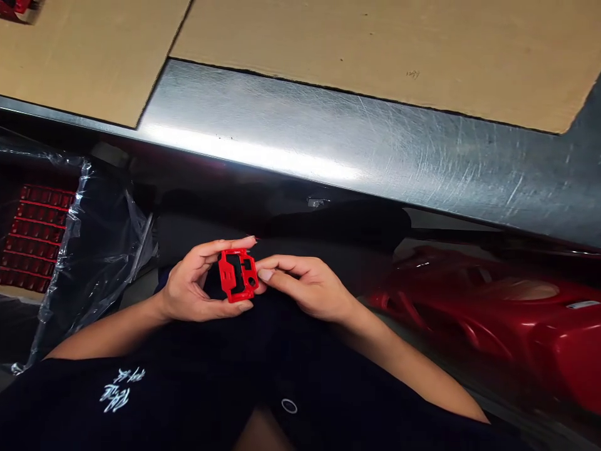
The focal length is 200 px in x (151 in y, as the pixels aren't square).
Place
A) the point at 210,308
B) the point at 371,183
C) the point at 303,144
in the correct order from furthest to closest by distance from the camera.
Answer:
the point at 371,183
the point at 303,144
the point at 210,308

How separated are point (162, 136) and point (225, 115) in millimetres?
77

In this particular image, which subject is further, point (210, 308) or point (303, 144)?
point (303, 144)

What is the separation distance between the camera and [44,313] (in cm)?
21.1

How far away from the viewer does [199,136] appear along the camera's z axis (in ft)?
0.63

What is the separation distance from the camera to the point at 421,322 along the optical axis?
1048 millimetres

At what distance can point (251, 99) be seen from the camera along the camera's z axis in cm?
20.8

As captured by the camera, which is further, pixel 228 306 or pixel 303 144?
pixel 303 144

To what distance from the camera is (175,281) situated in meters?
0.17

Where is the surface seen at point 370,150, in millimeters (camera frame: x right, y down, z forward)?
(66, -105, 254)

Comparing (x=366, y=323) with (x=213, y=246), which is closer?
(x=213, y=246)

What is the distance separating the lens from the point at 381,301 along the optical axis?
1.09 meters

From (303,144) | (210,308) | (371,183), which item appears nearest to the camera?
(210,308)

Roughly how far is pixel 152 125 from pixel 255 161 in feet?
0.43

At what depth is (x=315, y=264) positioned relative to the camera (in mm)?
238

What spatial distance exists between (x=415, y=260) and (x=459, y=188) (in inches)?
38.44

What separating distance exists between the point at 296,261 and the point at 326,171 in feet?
0.44

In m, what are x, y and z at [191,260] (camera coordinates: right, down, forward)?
(-0.102, 0.048, 0.174)

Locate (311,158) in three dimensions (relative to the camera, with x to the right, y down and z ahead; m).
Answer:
(0.010, -0.096, 0.235)

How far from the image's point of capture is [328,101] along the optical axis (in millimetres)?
234

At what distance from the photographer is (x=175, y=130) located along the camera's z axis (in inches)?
7.24

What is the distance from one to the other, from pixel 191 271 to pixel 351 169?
0.722ft

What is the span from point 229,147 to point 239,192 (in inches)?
21.75
